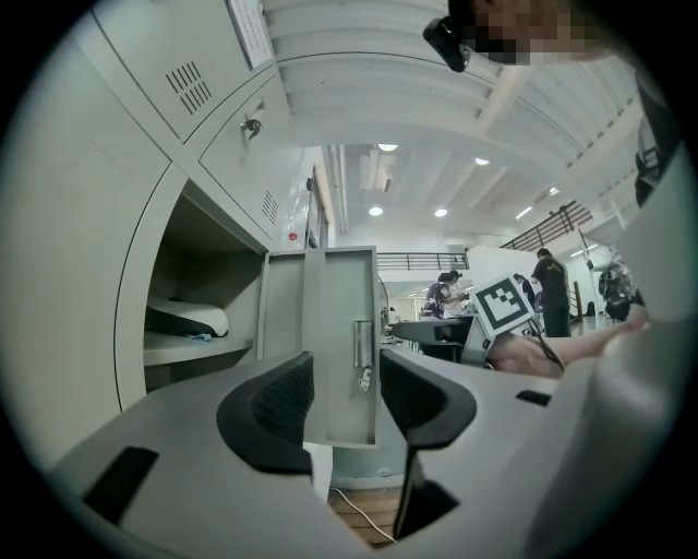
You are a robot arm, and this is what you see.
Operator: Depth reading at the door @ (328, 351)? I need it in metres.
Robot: 0.298
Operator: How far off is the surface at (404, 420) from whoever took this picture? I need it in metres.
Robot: 0.079
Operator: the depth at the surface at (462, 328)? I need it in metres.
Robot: 0.181
